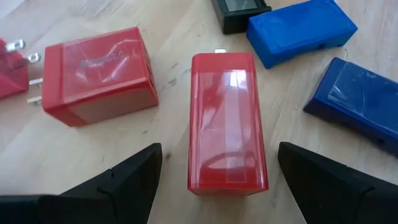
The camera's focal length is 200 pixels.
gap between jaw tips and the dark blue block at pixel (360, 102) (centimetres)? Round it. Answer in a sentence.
Measured from the fingertips, the dark blue block at pixel (360, 102) is 8 centimetres away.

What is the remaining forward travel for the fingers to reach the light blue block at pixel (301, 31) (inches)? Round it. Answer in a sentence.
Along the tool axis, the light blue block at pixel (301, 31) sits beyond the tool tip by 2 inches.

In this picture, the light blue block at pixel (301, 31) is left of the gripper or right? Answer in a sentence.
From the hand's current position, the light blue block at pixel (301, 31) is to the right.

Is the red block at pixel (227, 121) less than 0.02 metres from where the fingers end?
No

